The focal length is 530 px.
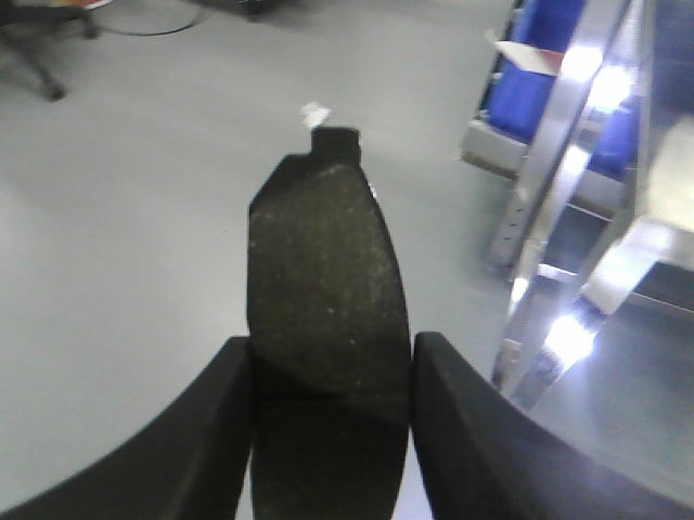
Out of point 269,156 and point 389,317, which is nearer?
point 389,317

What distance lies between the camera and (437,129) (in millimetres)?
1731

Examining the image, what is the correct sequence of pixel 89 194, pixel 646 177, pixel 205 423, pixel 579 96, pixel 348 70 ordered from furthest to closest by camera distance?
pixel 348 70, pixel 89 194, pixel 579 96, pixel 646 177, pixel 205 423

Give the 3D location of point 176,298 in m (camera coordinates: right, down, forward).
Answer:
(-0.351, 0.138, 1.209)

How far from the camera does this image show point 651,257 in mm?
546

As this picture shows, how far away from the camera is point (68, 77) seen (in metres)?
1.829

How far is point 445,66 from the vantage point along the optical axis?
202.3 centimetres

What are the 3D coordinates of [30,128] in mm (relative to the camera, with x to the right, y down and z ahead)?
(-925, -336, 1656)

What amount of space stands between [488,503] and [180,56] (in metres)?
2.085

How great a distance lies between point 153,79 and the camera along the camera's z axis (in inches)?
73.26

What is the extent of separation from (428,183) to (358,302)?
144.5 cm

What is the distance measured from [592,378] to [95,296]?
3.707ft

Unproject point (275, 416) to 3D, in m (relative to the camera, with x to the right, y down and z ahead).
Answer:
(-0.012, 0.038, 0.112)

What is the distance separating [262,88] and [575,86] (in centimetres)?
117.0

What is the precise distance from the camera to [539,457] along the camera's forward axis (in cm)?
7.2

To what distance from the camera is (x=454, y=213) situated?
143.8 centimetres

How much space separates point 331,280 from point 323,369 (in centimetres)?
1.9

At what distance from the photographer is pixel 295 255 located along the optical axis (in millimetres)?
111

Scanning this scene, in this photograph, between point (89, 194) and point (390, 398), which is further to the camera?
point (89, 194)

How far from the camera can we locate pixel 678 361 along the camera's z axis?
1.211 m

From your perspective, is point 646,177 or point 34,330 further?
point 34,330

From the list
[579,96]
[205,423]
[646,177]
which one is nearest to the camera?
[205,423]

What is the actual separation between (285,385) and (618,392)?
4.212 feet
